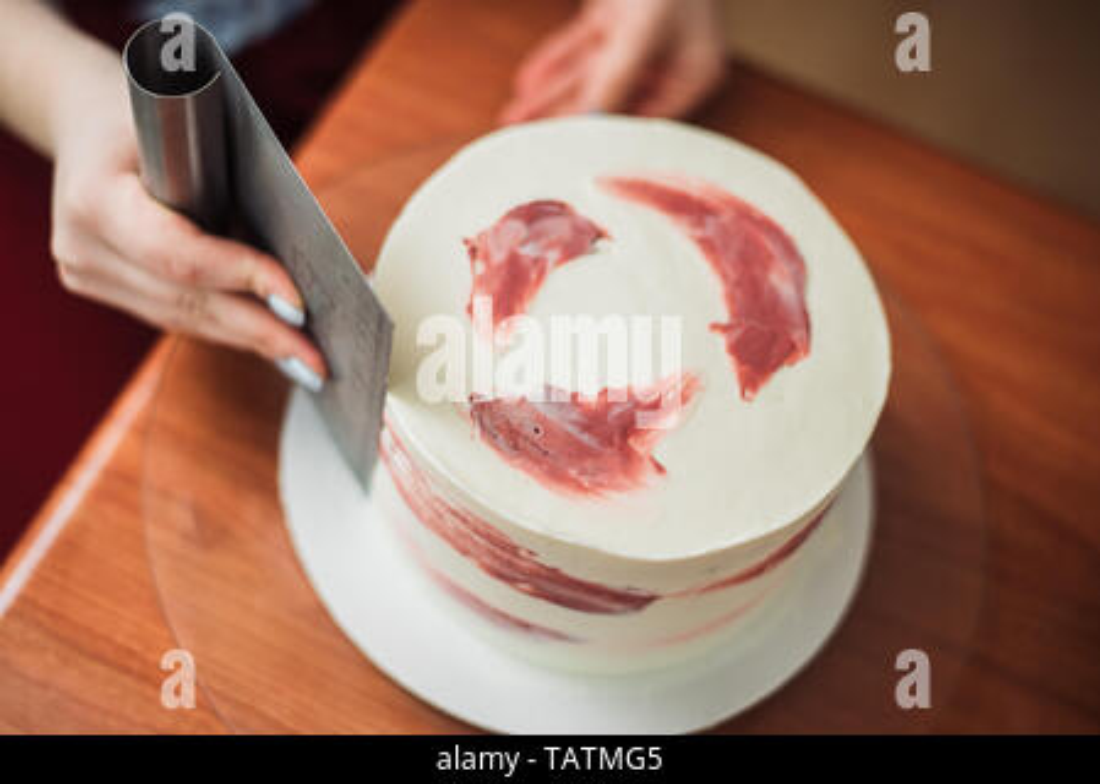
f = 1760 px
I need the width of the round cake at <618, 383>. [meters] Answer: 0.180 meters
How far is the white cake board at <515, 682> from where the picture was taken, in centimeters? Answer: 61.2 centimeters
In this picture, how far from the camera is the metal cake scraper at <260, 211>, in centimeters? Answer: 56.7 centimeters
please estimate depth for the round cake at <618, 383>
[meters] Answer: 0.567 meters
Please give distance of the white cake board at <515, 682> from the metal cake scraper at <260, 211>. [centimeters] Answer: 18.4 centimeters
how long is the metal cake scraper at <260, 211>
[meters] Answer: 0.154 meters
